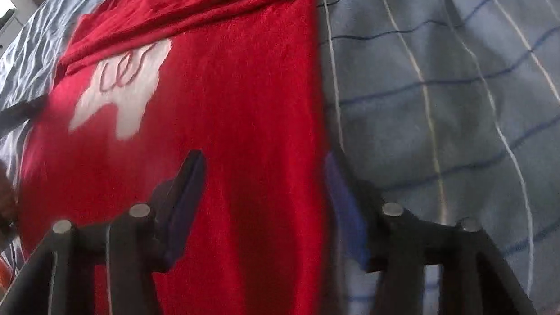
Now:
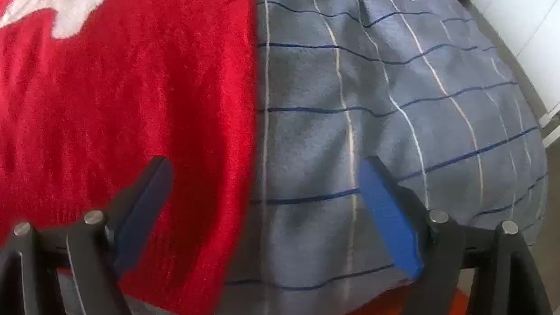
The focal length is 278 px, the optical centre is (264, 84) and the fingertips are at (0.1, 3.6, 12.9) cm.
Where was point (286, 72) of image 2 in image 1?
[363, 136]
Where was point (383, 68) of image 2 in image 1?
[486, 88]
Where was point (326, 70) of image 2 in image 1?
[413, 121]
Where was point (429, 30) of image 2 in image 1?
[531, 12]
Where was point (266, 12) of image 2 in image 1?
[331, 56]
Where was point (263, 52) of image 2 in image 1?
[333, 117]
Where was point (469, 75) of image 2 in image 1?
out of view
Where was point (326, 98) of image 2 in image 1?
[414, 164]
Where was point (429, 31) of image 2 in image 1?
[531, 13]
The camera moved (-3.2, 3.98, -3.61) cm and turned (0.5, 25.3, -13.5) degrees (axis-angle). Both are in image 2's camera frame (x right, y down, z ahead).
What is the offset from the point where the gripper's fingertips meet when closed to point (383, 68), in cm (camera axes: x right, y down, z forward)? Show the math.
Match in image 1: (486, 88)
Lens distortion: too large to triangulate
Estimated depth ≈ 20.5 cm
Right of the camera ≈ 9.4 cm
Down from the camera ≈ -1.3 cm
Offset = (right, down, depth) − fingertips = (9.4, -1.3, 20.5) − (0.1, 3.6, 12.9) = (9.3, -4.9, 7.6) cm
Between the fingers? no
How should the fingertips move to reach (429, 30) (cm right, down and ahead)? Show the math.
Match in image 1: (531, 12)
Lens distortion: too large to triangulate
Estimated depth ≈ 22.6 cm
Right of the camera ≈ 15.6 cm
Down from the camera ≈ -5.2 cm
Offset = (right, down, depth) − fingertips = (15.6, -5.2, 22.6) − (0.1, 3.6, 12.9) = (15.5, -8.8, 9.7) cm
Between the fingers? no
